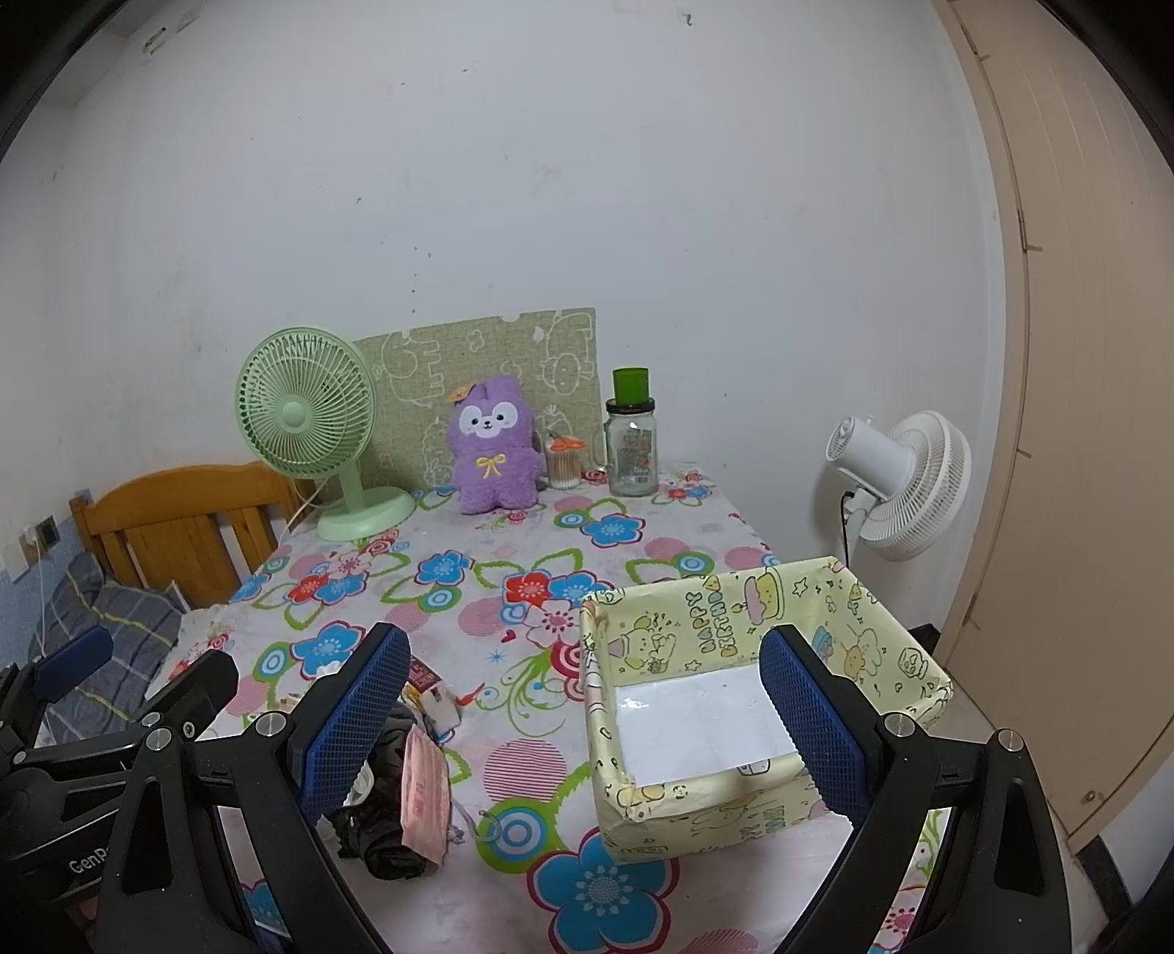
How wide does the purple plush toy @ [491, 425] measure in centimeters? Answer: 12.3 cm
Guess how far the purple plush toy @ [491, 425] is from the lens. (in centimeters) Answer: 66.2 cm
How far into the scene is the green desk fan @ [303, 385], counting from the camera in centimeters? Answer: 48.3 cm
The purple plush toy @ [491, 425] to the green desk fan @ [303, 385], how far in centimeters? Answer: 28.4 cm
